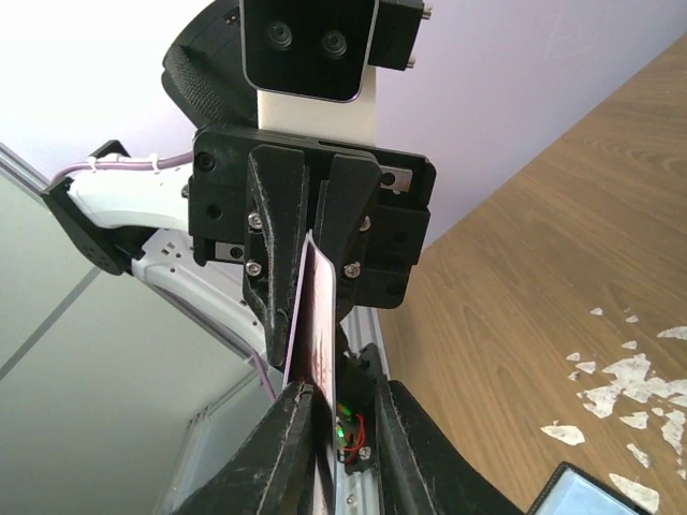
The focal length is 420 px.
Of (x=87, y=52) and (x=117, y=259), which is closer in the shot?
(x=117, y=259)

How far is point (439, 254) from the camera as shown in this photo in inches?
27.31

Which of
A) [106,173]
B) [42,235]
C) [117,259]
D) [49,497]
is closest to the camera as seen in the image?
[106,173]

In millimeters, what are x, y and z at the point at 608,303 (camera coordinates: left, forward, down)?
(-248, 393, 41)

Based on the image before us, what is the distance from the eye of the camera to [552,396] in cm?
36.9

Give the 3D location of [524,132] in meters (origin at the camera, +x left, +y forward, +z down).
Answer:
(-0.305, 0.710, -0.216)

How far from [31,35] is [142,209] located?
47.9 centimetres

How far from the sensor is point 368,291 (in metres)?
0.19

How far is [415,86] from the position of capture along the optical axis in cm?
68.0

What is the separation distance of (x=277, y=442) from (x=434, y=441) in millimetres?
25

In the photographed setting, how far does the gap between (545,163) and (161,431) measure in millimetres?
985

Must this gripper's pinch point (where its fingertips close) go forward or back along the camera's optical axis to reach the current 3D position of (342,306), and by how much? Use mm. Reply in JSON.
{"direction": "forward", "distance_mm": 67}

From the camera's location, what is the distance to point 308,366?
0.10 m

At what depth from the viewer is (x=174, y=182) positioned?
349 mm

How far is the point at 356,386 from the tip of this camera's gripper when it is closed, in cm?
44.4

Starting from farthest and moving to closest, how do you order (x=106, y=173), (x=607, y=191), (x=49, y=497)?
(x=49, y=497)
(x=607, y=191)
(x=106, y=173)

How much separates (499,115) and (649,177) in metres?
0.29

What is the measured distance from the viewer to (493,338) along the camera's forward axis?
47.2 centimetres

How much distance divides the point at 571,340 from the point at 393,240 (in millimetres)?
297

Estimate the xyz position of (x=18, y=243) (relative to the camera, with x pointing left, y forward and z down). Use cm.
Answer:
(60.0, 76.3, -3.0)

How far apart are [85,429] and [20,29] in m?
0.81

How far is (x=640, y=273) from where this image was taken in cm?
39.0

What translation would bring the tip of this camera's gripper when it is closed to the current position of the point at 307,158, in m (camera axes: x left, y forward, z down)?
(0.014, 0.059, -0.070)

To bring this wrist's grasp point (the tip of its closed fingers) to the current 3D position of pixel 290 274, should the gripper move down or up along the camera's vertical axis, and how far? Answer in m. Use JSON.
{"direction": "up", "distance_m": 0.029}

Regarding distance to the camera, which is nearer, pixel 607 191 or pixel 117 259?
pixel 117 259

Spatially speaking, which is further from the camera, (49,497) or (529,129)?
(49,497)

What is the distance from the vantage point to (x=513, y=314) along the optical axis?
475 mm
